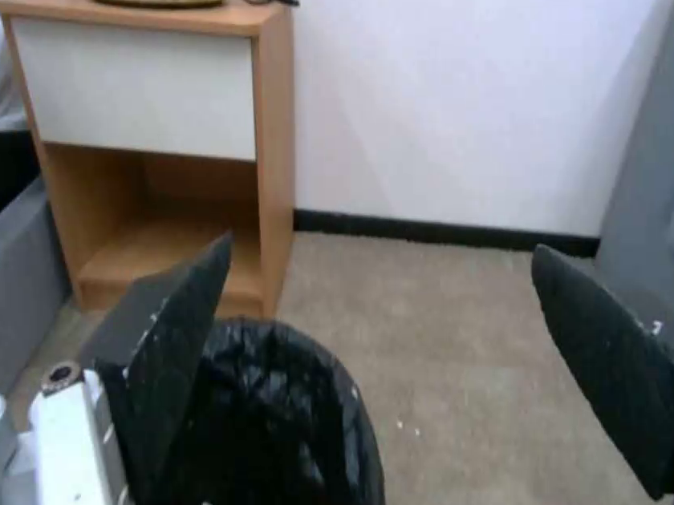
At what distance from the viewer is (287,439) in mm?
414

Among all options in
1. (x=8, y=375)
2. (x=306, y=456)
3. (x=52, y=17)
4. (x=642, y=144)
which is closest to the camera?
(x=306, y=456)

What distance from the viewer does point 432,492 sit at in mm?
582

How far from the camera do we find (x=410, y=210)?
3.410ft

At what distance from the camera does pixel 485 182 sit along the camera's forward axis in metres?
0.998

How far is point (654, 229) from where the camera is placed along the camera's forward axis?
82.0 cm

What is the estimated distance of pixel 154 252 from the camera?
855mm

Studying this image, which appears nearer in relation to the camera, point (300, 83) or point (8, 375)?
point (8, 375)

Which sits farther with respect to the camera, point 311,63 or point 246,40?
point 311,63

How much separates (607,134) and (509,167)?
9.05 inches

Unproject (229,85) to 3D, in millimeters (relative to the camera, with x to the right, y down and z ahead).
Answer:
(-163, -193, 614)

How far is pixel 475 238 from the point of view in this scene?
1052mm

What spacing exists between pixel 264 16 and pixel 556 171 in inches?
29.94

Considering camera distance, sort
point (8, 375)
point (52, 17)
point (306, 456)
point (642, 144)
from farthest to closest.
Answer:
point (642, 144) → point (8, 375) → point (52, 17) → point (306, 456)

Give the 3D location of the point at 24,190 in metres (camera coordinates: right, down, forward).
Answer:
(-0.572, -0.085, 0.741)

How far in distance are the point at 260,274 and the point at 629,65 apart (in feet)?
2.921

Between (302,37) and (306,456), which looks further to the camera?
(302,37)

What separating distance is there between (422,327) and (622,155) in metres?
0.614

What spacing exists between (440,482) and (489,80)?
669mm

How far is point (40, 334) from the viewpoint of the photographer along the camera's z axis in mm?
742

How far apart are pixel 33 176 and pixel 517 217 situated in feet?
3.571

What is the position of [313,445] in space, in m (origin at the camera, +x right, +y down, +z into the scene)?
(-0.023, 0.146, 0.398)

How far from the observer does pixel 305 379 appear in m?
0.389
